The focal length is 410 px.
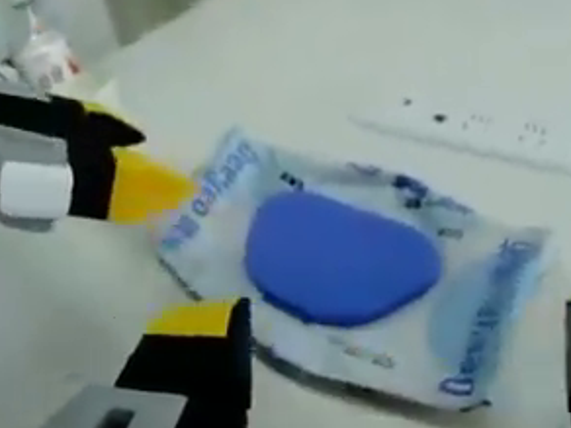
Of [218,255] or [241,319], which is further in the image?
[218,255]

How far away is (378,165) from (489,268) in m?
0.110

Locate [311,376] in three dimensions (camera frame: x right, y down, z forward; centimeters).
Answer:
(0.8, 7.5, 18.1)

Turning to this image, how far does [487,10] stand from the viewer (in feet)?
1.289

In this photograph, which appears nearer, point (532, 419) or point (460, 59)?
point (532, 419)

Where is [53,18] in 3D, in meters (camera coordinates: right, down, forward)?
(-1.099, -0.753, 1.502)

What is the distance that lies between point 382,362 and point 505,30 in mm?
364

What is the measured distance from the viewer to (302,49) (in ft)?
1.357

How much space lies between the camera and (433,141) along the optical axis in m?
0.264

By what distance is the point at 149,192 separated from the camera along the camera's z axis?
17.1 cm

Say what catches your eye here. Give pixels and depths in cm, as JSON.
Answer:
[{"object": "white power strip", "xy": [554, 141], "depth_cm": 23.0}]

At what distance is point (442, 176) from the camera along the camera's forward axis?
24.1 centimetres

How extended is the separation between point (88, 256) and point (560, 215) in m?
0.302

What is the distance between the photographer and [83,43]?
1640 mm

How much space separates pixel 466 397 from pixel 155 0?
4.617 meters

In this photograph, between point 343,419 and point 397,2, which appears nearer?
point 343,419

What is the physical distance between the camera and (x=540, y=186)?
0.694 feet

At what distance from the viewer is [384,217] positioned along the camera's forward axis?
0.217 metres
